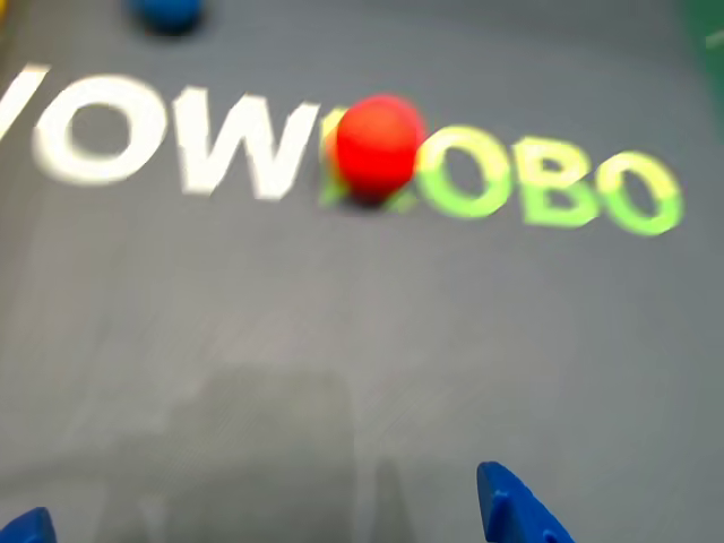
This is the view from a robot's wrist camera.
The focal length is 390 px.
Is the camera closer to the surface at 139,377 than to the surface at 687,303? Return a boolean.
True
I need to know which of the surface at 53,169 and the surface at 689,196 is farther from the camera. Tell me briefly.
The surface at 689,196, I'd say.
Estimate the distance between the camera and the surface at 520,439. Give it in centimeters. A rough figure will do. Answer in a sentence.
Its depth is about 15 centimeters.
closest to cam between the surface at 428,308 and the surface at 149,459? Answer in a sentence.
That would be the surface at 149,459.
